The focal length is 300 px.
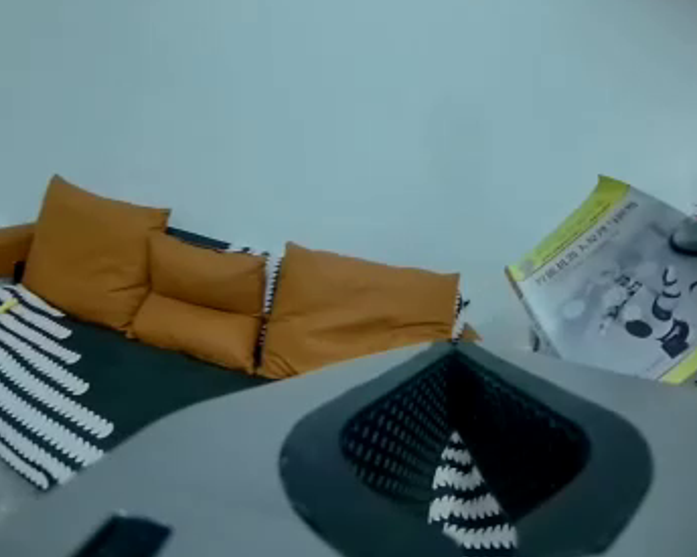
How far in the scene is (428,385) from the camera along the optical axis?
10.2cm

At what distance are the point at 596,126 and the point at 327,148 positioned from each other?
3.406 ft

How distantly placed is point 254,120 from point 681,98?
188.5cm

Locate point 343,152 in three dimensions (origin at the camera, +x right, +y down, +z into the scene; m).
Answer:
(-0.030, -0.392, 0.934)

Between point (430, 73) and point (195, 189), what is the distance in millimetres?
876

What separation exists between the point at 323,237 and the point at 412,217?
0.300m

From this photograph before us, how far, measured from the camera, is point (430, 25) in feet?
2.503

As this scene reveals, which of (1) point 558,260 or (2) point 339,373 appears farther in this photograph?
(1) point 558,260

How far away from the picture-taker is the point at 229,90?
35.36 inches

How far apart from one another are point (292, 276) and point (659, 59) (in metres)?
1.786

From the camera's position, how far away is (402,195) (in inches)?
37.93

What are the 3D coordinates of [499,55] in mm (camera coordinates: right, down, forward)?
(485, -759, 768)

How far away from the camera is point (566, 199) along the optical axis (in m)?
0.919

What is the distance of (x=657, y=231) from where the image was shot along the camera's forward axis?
188mm

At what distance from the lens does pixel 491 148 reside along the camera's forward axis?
2.902 feet

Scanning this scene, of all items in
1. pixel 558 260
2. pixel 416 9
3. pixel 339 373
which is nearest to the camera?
pixel 339 373

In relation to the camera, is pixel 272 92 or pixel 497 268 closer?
pixel 272 92

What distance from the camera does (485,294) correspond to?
1.067 m

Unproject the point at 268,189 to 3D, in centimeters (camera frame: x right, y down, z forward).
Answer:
(-26.7, -27.5, 99.2)

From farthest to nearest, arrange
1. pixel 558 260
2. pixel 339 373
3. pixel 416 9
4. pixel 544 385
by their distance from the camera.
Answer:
pixel 416 9
pixel 558 260
pixel 339 373
pixel 544 385

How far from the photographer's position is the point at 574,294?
9.41 inches

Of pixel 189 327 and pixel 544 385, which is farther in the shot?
pixel 189 327

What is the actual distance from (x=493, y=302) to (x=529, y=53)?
37.91 inches
